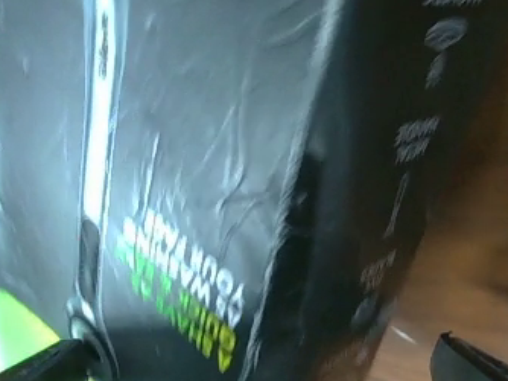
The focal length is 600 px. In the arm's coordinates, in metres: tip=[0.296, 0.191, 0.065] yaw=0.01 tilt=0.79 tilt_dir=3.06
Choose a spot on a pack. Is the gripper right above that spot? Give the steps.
Pack: pixel (180, 128)
Spot straight below the gripper: (398, 237)
Error right in the image ≈ -0.006 m
Error up in the image ≈ 0.065 m
Image right, in the arm's axes = (cos(yaw), sin(yaw)) = (cos(0.01), sin(0.01)) = (1.000, 0.010)
Image up, in the arm's axes = (-sin(yaw), cos(yaw)) = (-0.010, 1.000)
Move = error right × image right + error up × image up = -0.006 × (1.000, 0.010) + 0.065 × (-0.010, 1.000) = (-0.007, 0.065) m
New position = tip + move = (0.296, 0.191) + (-0.007, 0.065) = (0.289, 0.256) m
Length of the move = √((-0.007)² + 0.065²) = 0.065 m
Lined up (within 0.02 m)? 0.065 ≥ 0.02, so no
